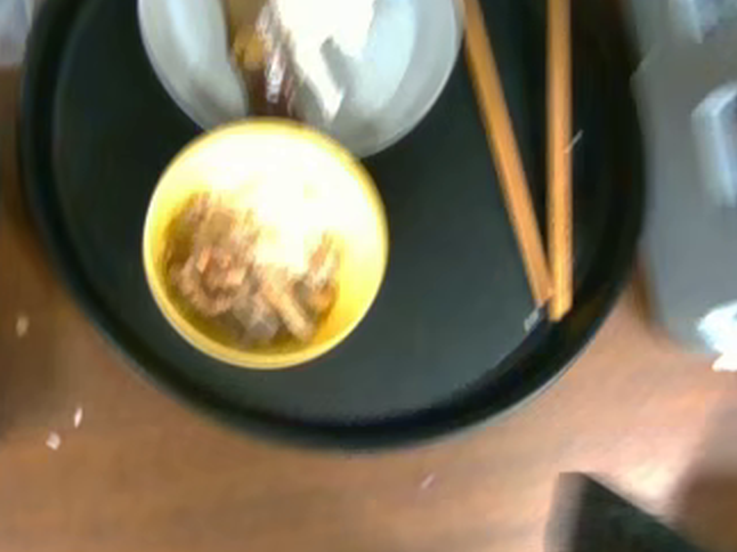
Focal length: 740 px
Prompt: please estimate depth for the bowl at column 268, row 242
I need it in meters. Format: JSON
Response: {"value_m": 0.395}

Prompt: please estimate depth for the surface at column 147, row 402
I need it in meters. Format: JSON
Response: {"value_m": 0.385}

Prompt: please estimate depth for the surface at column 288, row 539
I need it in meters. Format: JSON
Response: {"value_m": 0.395}

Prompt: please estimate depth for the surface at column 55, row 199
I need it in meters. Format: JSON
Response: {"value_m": 0.382}

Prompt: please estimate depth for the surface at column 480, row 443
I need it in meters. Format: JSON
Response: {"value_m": 0.433}

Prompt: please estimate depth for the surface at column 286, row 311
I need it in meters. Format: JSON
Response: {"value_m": 0.382}

